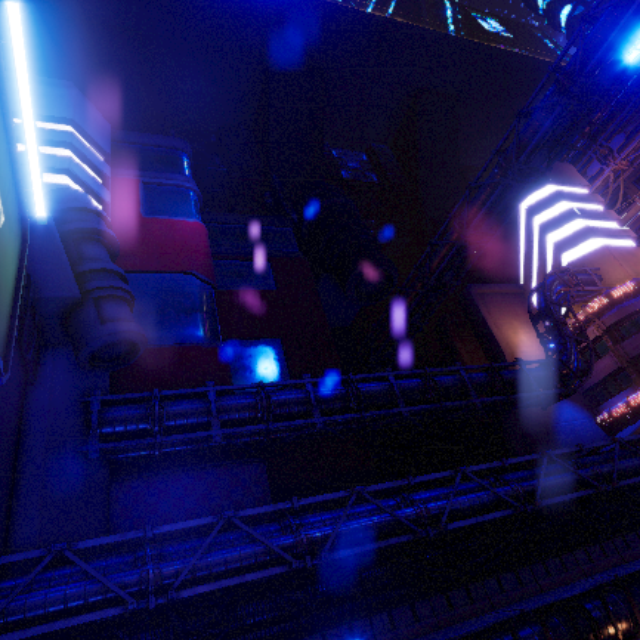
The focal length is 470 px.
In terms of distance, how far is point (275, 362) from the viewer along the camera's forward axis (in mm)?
37215

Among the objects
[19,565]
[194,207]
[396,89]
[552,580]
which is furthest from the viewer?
[396,89]

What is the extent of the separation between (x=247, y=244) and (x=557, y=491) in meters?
31.9

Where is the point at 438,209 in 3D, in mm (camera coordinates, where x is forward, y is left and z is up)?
(74141, -18781, 17962)

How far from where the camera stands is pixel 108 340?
693 inches

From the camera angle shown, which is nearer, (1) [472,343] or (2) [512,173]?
(2) [512,173]

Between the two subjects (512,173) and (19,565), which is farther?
(512,173)

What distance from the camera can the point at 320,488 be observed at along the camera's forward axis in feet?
106

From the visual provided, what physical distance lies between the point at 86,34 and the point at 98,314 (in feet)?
175

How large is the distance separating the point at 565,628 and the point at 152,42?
225ft

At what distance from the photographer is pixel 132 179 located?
3264 centimetres

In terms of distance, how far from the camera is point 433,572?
1945 cm

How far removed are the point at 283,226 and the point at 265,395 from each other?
26.8 m

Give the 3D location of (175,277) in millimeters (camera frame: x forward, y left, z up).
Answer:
(29116, 8981, 2785)

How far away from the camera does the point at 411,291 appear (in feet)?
115

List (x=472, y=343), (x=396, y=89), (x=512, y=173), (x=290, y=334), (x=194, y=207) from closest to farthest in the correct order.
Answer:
(x=512, y=173) → (x=194, y=207) → (x=290, y=334) → (x=472, y=343) → (x=396, y=89)

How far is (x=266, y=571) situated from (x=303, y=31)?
220 ft

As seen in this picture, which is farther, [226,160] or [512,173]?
[226,160]

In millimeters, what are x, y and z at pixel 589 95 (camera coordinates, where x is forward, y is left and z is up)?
(23114, -13600, 11451)

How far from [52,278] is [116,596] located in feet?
36.0

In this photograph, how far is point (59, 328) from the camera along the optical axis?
1900cm

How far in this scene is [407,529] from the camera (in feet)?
64.9

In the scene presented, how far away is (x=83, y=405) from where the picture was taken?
68.2ft
